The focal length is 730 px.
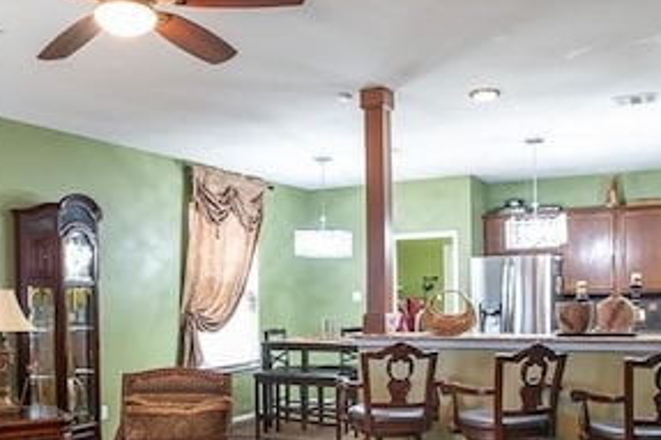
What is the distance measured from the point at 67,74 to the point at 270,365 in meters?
3.59

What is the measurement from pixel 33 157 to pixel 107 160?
71cm

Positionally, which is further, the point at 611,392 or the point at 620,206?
the point at 620,206

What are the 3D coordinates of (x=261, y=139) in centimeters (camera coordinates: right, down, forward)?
(-57, -63, 604)

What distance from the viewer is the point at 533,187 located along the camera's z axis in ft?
26.3

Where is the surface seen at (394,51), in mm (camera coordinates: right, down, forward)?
(336, -866, 4024)

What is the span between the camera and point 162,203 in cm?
649

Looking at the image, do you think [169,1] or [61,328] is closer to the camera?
[169,1]

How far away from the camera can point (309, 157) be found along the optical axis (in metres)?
6.83

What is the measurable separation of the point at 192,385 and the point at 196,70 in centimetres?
177

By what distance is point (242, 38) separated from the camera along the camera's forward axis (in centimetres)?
376

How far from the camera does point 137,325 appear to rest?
609 cm

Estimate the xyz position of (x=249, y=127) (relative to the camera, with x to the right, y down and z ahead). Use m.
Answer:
(-0.62, -0.67, 5.64)

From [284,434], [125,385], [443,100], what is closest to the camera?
[125,385]

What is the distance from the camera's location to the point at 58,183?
18.3 ft

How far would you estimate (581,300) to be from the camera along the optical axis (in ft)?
13.9

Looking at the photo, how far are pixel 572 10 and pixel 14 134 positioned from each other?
381 cm

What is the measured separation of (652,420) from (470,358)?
3.58ft

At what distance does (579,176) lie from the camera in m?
7.78

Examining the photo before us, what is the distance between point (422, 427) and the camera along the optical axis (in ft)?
12.7

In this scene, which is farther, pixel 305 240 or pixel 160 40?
pixel 305 240

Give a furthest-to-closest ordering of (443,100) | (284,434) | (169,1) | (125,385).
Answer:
(284,434)
(443,100)
(125,385)
(169,1)

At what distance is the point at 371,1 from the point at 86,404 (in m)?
3.60
